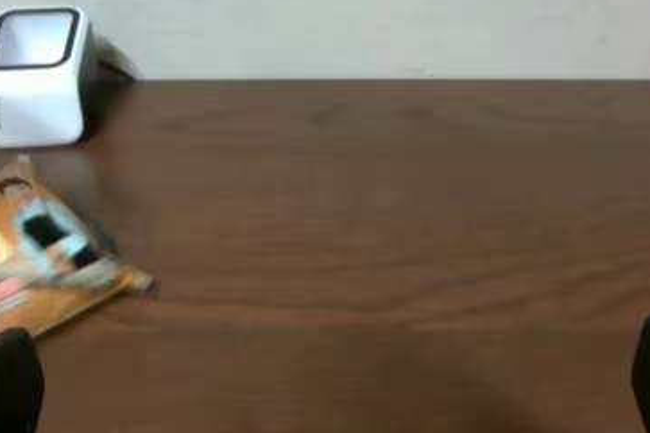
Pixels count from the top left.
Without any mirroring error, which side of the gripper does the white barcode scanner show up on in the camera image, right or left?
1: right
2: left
2: left

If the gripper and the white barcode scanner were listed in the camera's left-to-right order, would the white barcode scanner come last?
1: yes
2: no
2: no

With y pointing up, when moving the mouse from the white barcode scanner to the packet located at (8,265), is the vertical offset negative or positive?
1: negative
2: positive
1: negative

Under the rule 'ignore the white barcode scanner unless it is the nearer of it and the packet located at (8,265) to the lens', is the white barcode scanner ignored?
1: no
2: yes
2: yes

